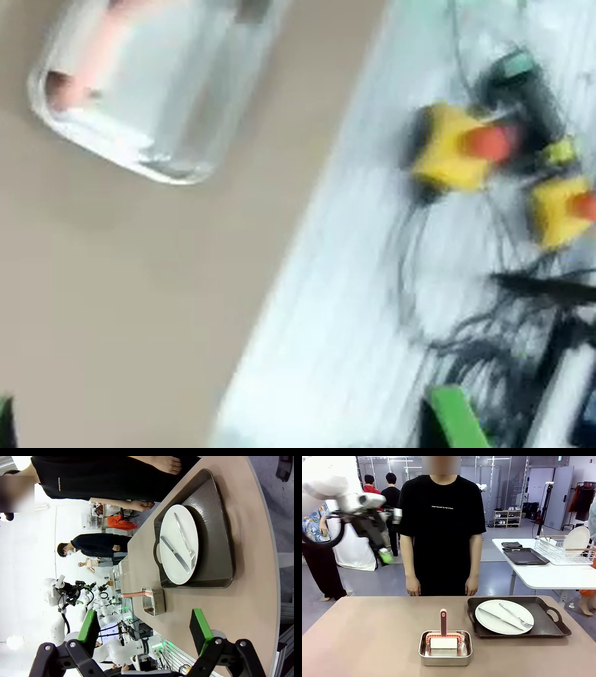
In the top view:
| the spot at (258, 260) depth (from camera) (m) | 0.54 |
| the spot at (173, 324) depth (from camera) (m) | 0.51 |
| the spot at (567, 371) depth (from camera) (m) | 0.97 |
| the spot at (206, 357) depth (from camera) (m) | 0.52 |
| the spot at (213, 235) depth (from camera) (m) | 0.52 |
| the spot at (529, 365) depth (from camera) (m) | 0.97 |
